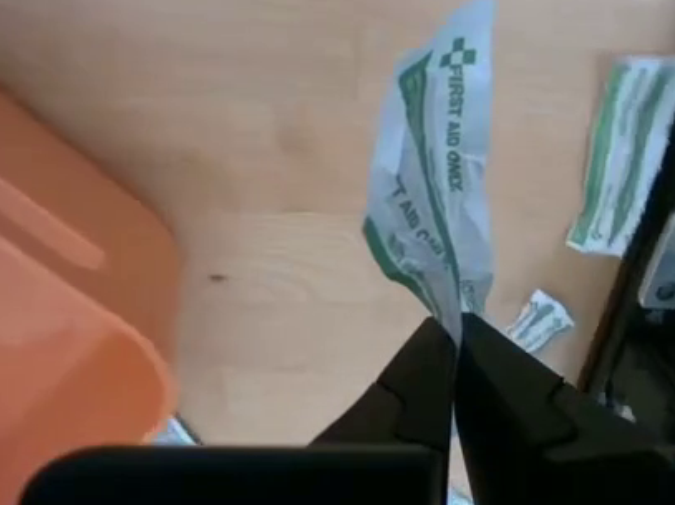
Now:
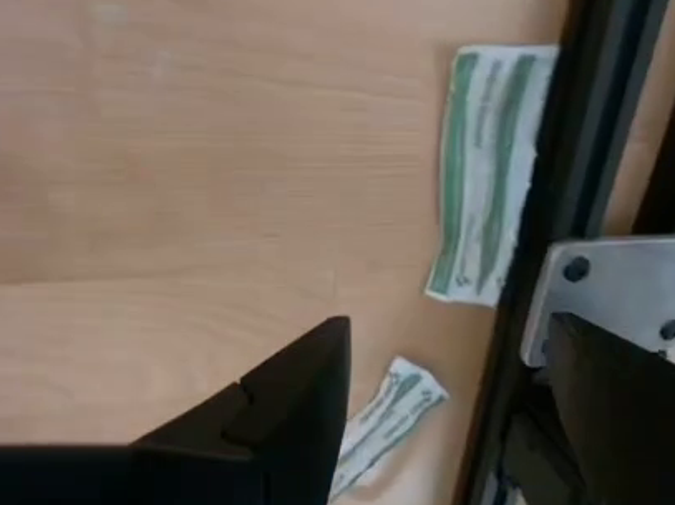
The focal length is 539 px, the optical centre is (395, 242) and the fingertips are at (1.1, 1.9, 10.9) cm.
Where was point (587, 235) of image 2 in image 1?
out of view
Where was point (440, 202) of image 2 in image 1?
[585, 175]
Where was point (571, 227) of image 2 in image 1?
out of view
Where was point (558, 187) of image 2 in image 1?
out of view
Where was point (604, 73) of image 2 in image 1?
out of view
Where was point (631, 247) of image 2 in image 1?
out of view
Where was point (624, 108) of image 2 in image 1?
out of view
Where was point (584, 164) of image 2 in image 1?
out of view
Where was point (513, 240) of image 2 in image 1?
[641, 207]
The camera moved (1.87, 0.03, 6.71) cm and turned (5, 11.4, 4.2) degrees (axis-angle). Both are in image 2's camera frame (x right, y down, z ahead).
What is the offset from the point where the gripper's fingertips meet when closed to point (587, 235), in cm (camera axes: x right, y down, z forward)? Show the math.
Same point in image 1: out of view, so can't triangulate
Depth by eye ≈ 18.2 cm
Right of the camera = (x - centre x) · depth / focal length = (587 - 395) · 18.2 / 539 = 6.5 cm
Down from the camera = (y - centre y) · depth / focal length = (235 - 242) · 18.2 / 539 = -0.2 cm
From the fingertips = (right, down, depth) - fingertips = (6.5, -0.2, 18.2) - (1.1, 1.9, 10.9) = (5.4, -2.1, 7.3) cm
Would the fingertips close on that exact spot? no
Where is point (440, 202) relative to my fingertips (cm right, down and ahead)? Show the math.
Same point in image 1: (585, 175)
Lens distortion: small, but the parallax is too slight for a reliable depth
Depth by eye ≈ 18.0 cm
Right of the camera = (x - centre x) · depth / focal length = (440 - 395) · 18.0 / 539 = 1.5 cm
Down from the camera = (y - centre y) · depth / focal length = (202 - 242) · 18.0 / 539 = -1.3 cm
From the fingertips = (right, down, depth) - fingertips = (1.5, -1.3, 18.0) - (1.1, 1.9, 10.9) = (0.4, -3.2, 7.1) cm
Would the fingertips close on that exact spot? no
